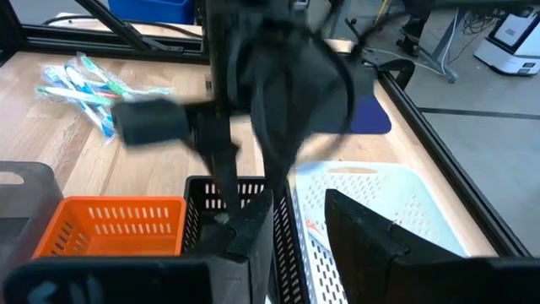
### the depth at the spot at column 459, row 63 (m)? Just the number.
2.885

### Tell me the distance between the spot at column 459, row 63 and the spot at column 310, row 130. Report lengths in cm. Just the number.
352.2

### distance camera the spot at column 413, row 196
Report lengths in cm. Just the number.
30.5

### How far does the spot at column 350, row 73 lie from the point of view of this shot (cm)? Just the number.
13.7

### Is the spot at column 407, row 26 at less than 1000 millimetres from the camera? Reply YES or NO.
NO.

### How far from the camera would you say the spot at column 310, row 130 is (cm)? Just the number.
14.1

